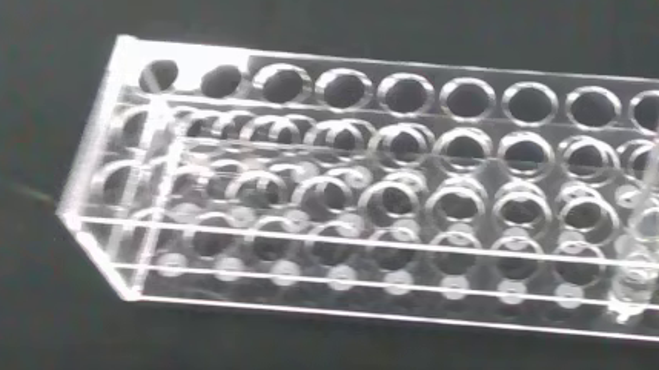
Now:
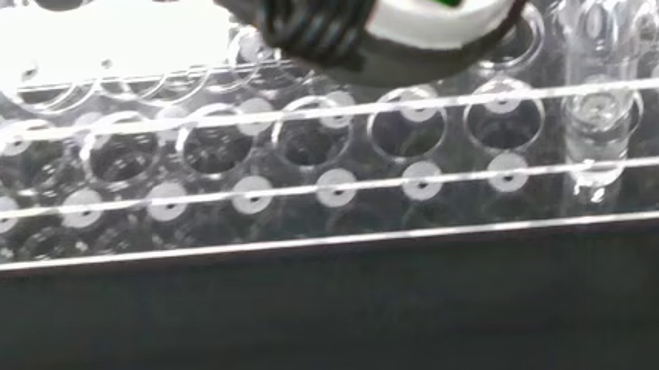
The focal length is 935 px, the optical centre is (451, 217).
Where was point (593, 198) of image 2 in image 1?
[620, 321]
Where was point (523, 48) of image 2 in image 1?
[594, 222]
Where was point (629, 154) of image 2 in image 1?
[650, 300]
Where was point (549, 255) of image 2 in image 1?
[587, 356]
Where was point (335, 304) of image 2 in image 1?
[442, 366]
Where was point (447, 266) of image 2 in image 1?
[519, 352]
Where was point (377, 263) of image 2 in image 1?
[472, 342]
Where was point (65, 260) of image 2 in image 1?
[263, 307]
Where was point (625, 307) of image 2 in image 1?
out of view
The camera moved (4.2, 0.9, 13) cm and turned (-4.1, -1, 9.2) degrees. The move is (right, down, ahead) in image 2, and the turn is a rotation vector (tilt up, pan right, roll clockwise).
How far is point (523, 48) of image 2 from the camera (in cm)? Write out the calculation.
Match in image 1: (594, 222)
Lens distortion: small
Corrected for the turn = (594, 222) rotated by (4.1, 1, -9.2) degrees = (605, 131)
Parallax in y = 131 - 48 = 83 px
Pixels from centre = 131 - 217 = -86 px
Depth = (focal length * move down - pixels from centre * move ahead) / parallax = (935 * 0.9 - (-86) * 13) / 83 = (841.5 - (-1118)) / 83 = 1959.5 / 83 = 23.6 cm
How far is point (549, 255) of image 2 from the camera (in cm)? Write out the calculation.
Match in image 1: (587, 356)
Lens distortion: small
Corrected for the turn = (587, 356) rotated by (4.1, 1, -9.2) degrees = (618, 264)
Parallax in x = 618 - 549 = 69 px
Pixels from centre = 618 - 451 = 167 px
Depth = (focal length * move right - pixels from centre * move ahead) / parallax = (935 * 4.2 - 167 * 13) / 69 = (3927 - 2171) / 69 = 1756 / 69 = 25.4 cm
